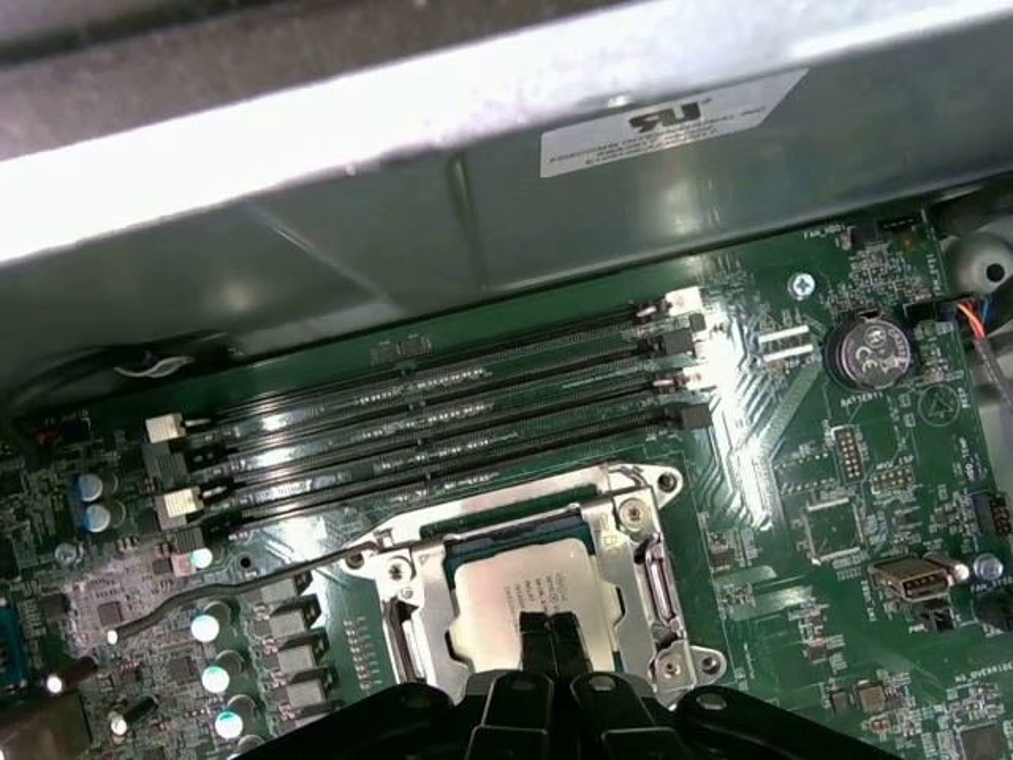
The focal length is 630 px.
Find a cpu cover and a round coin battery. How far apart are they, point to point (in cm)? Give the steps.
Cpu cover: at (643, 580), depth ≈ 17.8 cm
Round coin battery: at (869, 352), depth ≈ 17.9 cm
Offset across the image ≈ 9.2 cm
Depth offset = 17.9 - 17.8 = 0.1 cm
Straight-line distance = sqrt(offset across the image^2 + depth offset^2) = sqrt(9.2^2 + 0.1^2) = 9.2 cm
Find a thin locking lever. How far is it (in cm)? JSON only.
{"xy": [238, 583], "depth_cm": 18.4}
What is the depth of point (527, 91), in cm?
6.4
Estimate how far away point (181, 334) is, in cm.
15.2
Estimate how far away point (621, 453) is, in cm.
18.4
